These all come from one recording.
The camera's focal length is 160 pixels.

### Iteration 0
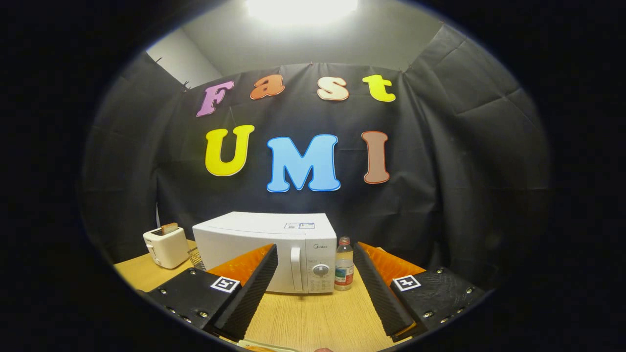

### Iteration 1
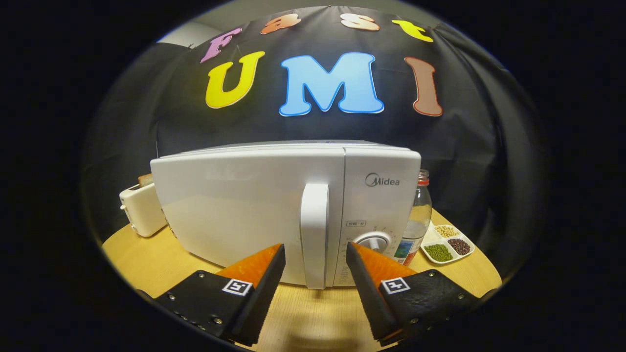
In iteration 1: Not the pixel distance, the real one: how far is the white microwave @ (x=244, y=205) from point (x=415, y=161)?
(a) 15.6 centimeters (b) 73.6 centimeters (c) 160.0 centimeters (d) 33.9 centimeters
(a)
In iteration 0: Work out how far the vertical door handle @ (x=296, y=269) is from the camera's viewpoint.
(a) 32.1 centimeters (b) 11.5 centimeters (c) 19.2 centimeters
(a)
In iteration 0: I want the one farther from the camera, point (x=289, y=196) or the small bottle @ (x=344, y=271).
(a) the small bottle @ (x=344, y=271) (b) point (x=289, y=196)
(b)
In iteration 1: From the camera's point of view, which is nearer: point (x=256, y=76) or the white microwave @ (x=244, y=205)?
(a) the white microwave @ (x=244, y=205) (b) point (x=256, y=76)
(a)
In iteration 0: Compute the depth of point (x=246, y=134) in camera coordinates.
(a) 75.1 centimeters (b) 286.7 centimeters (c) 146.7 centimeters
(a)
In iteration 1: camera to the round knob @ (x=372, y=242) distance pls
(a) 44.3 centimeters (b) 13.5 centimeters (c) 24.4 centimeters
(b)
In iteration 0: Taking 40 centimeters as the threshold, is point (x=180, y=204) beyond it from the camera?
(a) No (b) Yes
(b)
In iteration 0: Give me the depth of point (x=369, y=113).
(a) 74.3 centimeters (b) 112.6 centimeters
(a)
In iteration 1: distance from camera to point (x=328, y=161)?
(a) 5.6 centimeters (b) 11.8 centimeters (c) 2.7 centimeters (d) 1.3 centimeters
(b)
